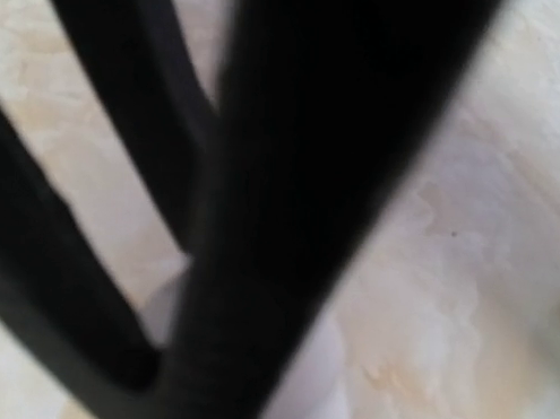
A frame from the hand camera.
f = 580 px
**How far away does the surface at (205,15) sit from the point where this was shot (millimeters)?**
218 mm

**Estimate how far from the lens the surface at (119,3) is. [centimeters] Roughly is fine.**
7 cm

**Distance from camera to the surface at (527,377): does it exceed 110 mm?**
yes

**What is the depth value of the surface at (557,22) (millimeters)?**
345 mm

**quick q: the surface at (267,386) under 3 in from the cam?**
yes

